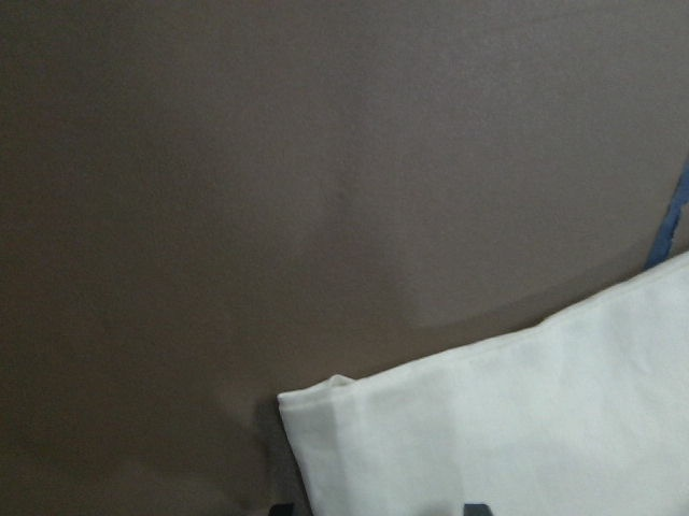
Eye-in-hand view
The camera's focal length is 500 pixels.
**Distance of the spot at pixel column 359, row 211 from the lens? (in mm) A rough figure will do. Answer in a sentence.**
Along the camera's viewing axis, the spot at pixel column 359, row 211 is 167 millimeters out.

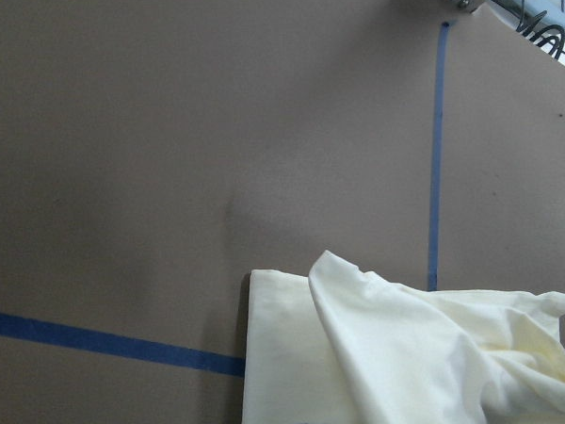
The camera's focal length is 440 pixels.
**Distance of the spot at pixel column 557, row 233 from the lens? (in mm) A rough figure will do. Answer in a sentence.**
Along the camera's viewing axis, the spot at pixel column 557, row 233 is 435 millimeters out.

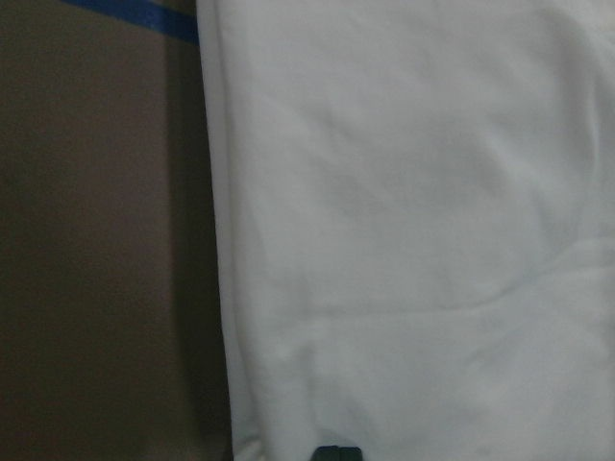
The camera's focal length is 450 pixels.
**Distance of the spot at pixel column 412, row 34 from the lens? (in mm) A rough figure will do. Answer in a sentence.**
Along the camera's viewing axis, the spot at pixel column 412, row 34 is 200 millimeters out.

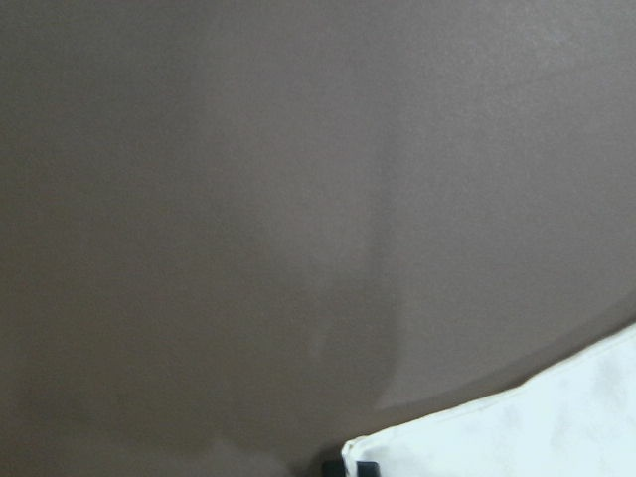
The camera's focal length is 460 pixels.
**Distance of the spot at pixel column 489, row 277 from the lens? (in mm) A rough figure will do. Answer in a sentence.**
Along the camera's viewing axis, the spot at pixel column 489, row 277 is 174 millimeters out.

